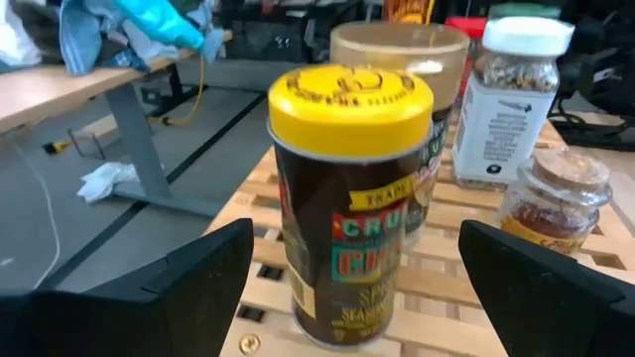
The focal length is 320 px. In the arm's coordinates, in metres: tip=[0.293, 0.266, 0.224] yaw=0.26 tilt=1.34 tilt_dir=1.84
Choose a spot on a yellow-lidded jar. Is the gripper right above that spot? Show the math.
Yellow-lidded jar: at (351, 112)
Where the gripper would land: (349, 237)
Error right in the picture ≈ 0.001 m
Error up in the picture ≈ -0.001 m
Picture right, in the arm's axes = (cos(yaw), sin(yaw)) = (cos(0.26), sin(0.26)) = (0.966, 0.257)
Picture up, in the arm's axes = (-sin(yaw), cos(yaw)) = (-0.257, 0.966)
Move = error right * picture right + error up * picture up = 0.001 * (0.966, 0.257) + (-0.001) * (-0.257, 0.966) = (0.001, -0.001) m
Target = tip + move = (0.293, 0.266) + (0.001, -0.001) = (0.294, 0.265) m
Length of the move = sqrt(0.001^2 + (-0.001)^2) = 0.001 m
Lined up (within 0.02 m)? 0.001 < 0.02, so yes
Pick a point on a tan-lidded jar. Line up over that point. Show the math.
Tan-lidded jar: at (559, 192)
Where the gripper would land: (349, 237)
Error right in the picture ≈ 0.102 m
Error up in the picture ≈ 0.041 m
Picture right, in the arm's axes = (cos(yaw), sin(yaw)) = (cos(0.26), sin(0.26)) = (0.966, 0.257)
Picture up, in the arm's axes = (-sin(yaw), cos(yaw)) = (-0.257, 0.966)
Move = error right * picture right + error up * picture up = 0.102 * (0.966, 0.257) + 0.041 * (-0.257, 0.966) = (0.088, 0.066) m
Target = tip + move = (0.293, 0.266) + (0.088, 0.066) = (0.381, 0.332) m
Length of the move = sqrt(0.088^2 + 0.066^2) = 0.110 m
Already lined up (within 0.02 m)? 0.110 >= 0.02, so no
